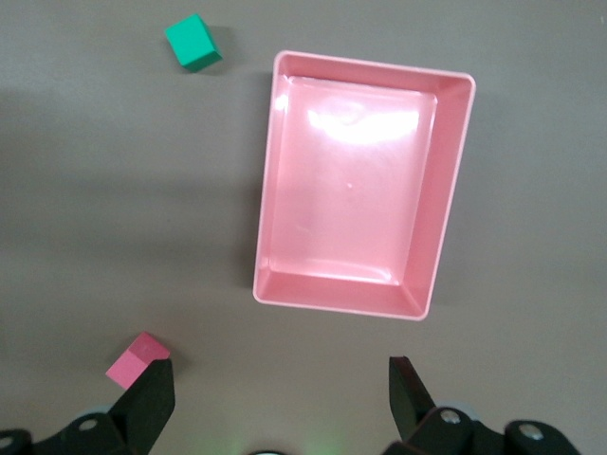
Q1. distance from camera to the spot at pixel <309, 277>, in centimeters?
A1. The spot at pixel <309, 277> sits about 59.0 cm away.

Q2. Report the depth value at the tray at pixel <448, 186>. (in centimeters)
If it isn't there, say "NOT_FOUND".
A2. About 47.3 cm.

